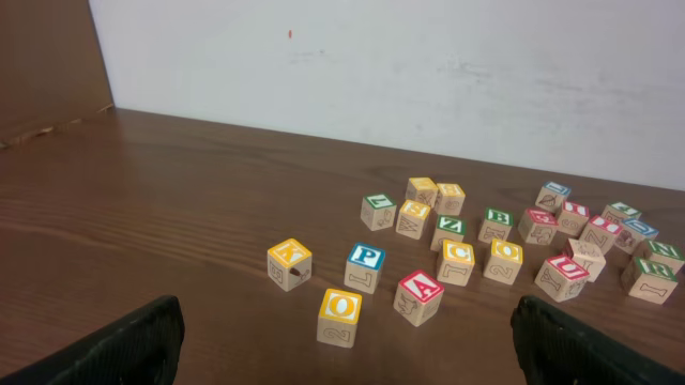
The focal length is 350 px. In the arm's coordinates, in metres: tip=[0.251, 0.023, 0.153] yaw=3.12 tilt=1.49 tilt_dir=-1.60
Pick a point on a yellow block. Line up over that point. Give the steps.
Yellow block: at (289, 263)
Spot straight below the gripper: below the image
Gap right in the image ≈ -0.034 m
Gap up in the image ≈ 0.164 m
Image right, in the arm's axes = (cos(yaw), sin(yaw)) = (cos(3.12), sin(3.12)) = (-1.000, 0.022)
Image up, in the arm's axes = (-sin(yaw), cos(yaw)) = (-0.022, -1.000)
Move = gap right · image right + gap up · image up = -0.034 · (-1.000, 0.022) + 0.164 · (-0.022, -1.000) = (0.030, -0.165) m
New position = tip + move = (0.251, 0.023) + (0.030, -0.165) = (0.281, -0.142) m
Distance to move = √(0.030² + (-0.165)²) = 0.168 m
Lined up before the move (within 0.02 m)? 0.168 ≥ 0.02, so no
